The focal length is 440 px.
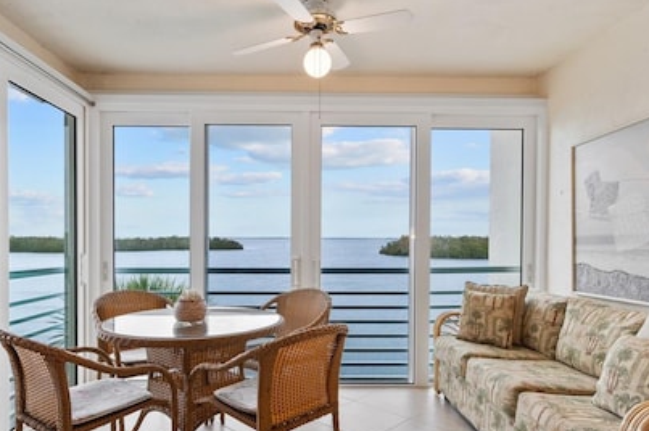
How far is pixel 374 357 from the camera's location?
3.77m

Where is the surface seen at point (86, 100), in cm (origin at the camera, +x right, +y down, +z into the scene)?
(-192, -91, 357)

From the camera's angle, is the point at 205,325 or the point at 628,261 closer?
the point at 205,325

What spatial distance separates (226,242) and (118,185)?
1.04 metres

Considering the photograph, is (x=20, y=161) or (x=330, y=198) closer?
(x=20, y=161)

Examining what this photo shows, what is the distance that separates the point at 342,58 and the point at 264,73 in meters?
1.14

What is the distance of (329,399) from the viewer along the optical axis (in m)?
2.02

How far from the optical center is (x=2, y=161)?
253 cm

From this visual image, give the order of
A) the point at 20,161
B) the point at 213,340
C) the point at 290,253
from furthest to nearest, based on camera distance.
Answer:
1. the point at 290,253
2. the point at 20,161
3. the point at 213,340

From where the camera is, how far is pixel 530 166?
3.85 meters

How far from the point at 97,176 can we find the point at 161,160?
533 mm

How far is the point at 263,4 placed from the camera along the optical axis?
8.71 ft

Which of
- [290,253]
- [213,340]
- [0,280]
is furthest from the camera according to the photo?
[290,253]

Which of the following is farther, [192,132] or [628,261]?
[192,132]

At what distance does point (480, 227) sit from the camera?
3.82 meters

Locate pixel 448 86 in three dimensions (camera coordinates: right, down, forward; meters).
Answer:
(1.03, -1.07, 3.86)

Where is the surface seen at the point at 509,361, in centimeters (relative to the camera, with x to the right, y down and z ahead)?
(115, 92, 272)

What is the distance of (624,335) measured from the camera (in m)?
2.30

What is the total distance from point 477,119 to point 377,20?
1812mm

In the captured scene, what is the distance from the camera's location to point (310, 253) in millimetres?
3688

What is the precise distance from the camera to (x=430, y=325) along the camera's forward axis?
3724 millimetres

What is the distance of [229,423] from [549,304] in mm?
2306

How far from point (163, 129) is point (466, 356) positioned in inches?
117
